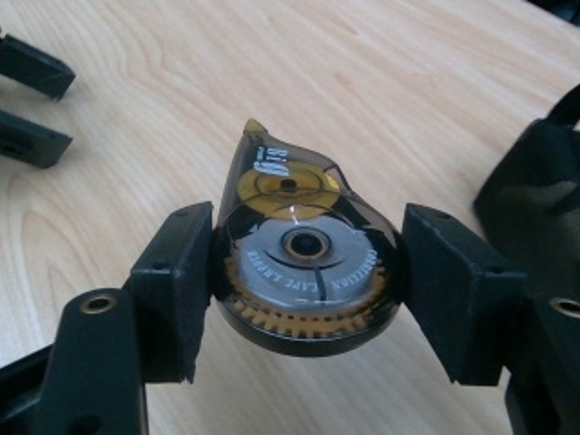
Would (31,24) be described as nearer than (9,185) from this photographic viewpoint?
No

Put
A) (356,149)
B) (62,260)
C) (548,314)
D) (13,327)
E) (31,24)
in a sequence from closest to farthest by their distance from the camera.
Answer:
(548,314)
(13,327)
(62,260)
(356,149)
(31,24)

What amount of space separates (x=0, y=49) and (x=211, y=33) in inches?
5.93

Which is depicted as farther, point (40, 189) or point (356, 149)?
point (356, 149)

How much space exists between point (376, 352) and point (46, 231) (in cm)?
17.1

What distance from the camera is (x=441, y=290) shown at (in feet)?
0.26

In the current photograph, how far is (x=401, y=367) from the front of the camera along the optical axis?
0.571 feet

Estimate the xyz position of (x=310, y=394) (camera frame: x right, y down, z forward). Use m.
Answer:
(0.008, 0.073, 0.163)

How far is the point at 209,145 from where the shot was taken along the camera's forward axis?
0.24 meters

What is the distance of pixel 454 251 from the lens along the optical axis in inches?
3.00

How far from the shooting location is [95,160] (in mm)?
223

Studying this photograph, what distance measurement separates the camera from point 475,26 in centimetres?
36.3

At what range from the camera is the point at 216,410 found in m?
0.15

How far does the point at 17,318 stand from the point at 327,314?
6.13 inches

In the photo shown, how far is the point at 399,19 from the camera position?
0.36 metres

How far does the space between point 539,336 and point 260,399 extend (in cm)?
12.2

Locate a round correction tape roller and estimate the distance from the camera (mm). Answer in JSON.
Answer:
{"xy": [301, 263], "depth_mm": 85}

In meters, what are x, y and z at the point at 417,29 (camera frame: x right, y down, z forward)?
(0.111, -0.164, 0.349)
